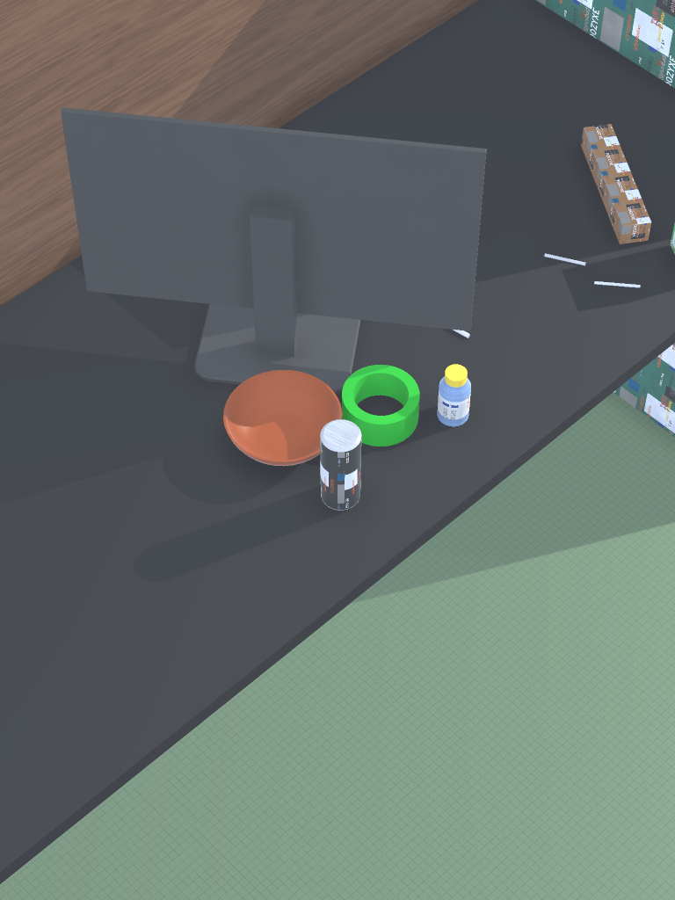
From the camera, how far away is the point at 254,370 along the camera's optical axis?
2684mm

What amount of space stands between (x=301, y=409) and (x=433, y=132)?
23.67 inches

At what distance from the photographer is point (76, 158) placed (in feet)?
8.168

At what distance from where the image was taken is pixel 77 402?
2661 millimetres

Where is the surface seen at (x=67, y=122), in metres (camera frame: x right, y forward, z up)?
(-0.344, 2.442, 0.417)

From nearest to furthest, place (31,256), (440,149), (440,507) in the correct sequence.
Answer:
(440,149)
(440,507)
(31,256)

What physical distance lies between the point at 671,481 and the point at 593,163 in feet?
2.703

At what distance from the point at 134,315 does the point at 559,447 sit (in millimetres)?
1108

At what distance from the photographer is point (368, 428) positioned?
258.7 centimetres

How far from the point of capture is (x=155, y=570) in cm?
248.6

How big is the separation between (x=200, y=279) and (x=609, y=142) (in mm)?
709

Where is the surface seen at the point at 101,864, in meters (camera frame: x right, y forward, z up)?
(-0.378, 3.067, -0.663)

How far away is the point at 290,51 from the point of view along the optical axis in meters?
2.934

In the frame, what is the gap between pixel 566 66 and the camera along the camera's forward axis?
10.159 feet

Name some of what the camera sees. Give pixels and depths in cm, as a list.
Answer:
- can [340,464]: 246.4 cm
- monitor [276,234]: 251.0 cm

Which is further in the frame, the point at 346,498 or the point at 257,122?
the point at 257,122

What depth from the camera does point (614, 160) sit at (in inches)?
114.36

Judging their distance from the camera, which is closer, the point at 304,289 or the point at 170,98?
the point at 304,289
